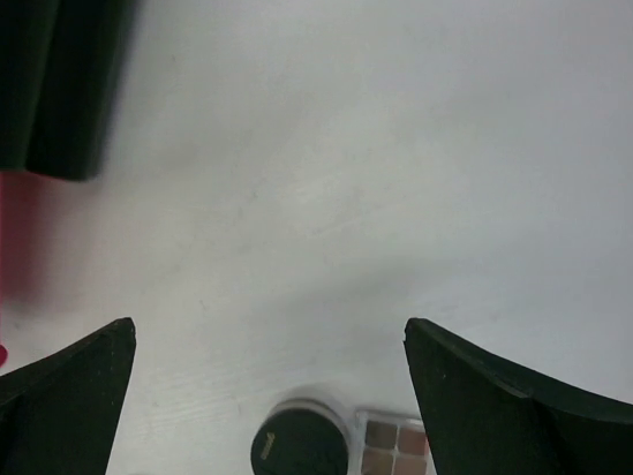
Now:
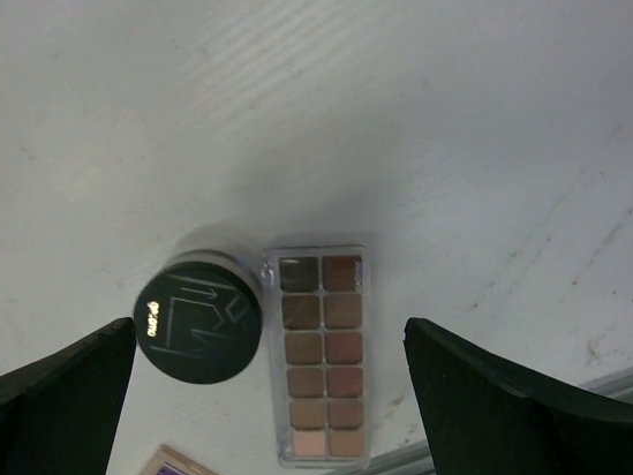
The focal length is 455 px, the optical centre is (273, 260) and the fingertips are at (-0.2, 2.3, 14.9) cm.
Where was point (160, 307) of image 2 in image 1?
[276, 438]
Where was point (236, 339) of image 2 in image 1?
out of view
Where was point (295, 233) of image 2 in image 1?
[382, 401]
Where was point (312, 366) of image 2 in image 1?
out of view
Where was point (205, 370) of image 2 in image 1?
out of view
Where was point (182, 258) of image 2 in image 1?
[294, 404]
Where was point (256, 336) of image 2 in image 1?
out of view
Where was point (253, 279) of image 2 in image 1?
[345, 430]
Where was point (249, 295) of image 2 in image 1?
[342, 443]
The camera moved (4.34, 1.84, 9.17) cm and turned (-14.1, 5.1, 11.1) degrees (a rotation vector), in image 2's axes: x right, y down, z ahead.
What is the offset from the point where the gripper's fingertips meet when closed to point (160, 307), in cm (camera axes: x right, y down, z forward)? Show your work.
In image 1: (276, 438)
Lens distortion: small
With the camera's turn undone = (276, 438) rotated by (14.1, -5.1, -11.1) degrees = (258, 319)
Shift in x = 258 - 160 = 98 px
Pixels from centre = 258 - 273 = -15 px
Depth = (focal length × move right - pixels from centre × move ahead) / shift = (455 × 4.34 - (-15) × 9.17) / 98 = (1974.7 - (-137.55)) / 98 = 2112.25 / 98 = 21.6 cm
Right of the camera = (x - centre x) × depth / focal length = (160 - 273) × 21.6 / 455 = -5.4 cm
Down from the camera = (y - centre y) × depth / focal length = (307 - 260) × 21.6 / 455 = 2.2 cm
From the fingertips = (right, down, depth) - fingertips = (-5.4, 2.2, 21.6) - (-0.2, 2.3, 14.9) = (-5.2, -0.1, 6.7) cm
Between the fingers? no
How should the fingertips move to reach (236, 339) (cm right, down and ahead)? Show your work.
In image 1: out of view, so can't triangulate
Estimated depth ≈ 21.9 cm
Right of the camera = (x - centre x) × depth / focal length = (236 - 273) × 21.9 / 455 = -1.8 cm
Down from the camera = (y - centre y) × depth / focal length = (339 - 260) × 21.9 / 455 = 3.8 cm
From the fingertips = (right, down, depth) - fingertips = (-1.8, 3.8, 21.9) - (-0.2, 2.3, 14.9) = (-1.6, 1.5, 7.0) cm
Between the fingers? no
